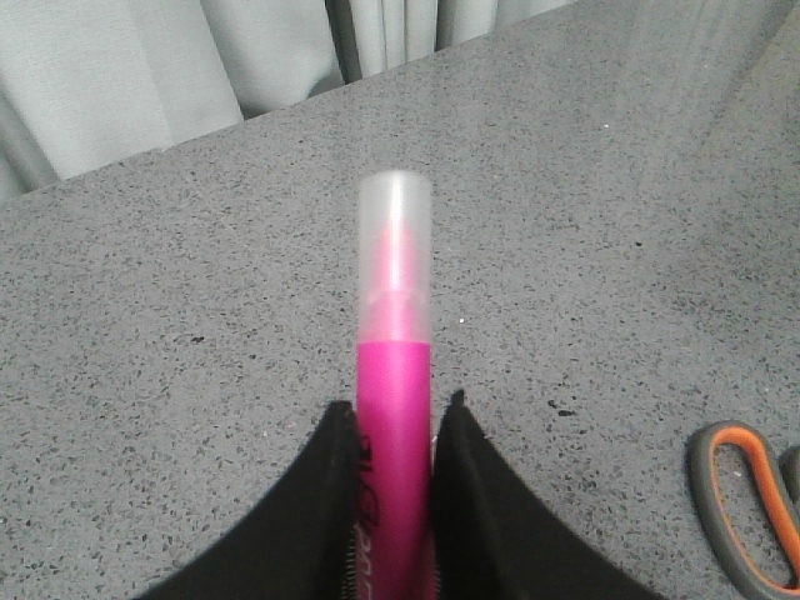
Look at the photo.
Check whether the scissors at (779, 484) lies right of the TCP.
yes

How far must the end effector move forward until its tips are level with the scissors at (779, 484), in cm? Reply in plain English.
Moving straight along its axis, the tool tip reaches the level of the scissors at (779, 484) after 9.8 cm.

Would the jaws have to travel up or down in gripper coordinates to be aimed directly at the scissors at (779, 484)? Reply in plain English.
In gripper coordinates, the vertical direction toward the scissors at (779, 484) is down.

